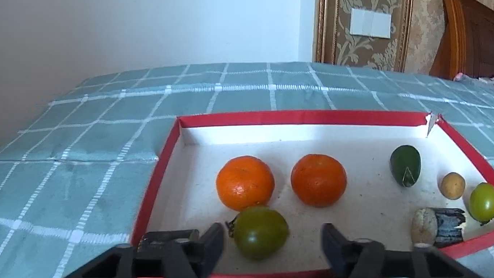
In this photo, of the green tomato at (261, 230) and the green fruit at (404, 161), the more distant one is the green fruit.
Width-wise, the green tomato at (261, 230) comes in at 34 mm.
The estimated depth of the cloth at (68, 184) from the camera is 222 mm.
